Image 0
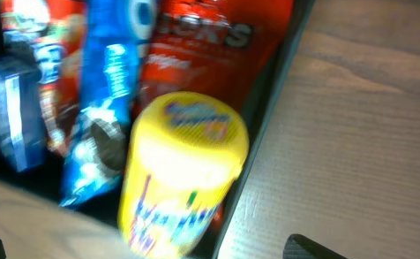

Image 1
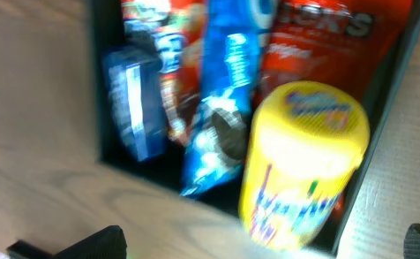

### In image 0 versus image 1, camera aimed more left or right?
right

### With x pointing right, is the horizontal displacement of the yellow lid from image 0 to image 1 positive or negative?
positive

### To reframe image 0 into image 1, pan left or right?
left

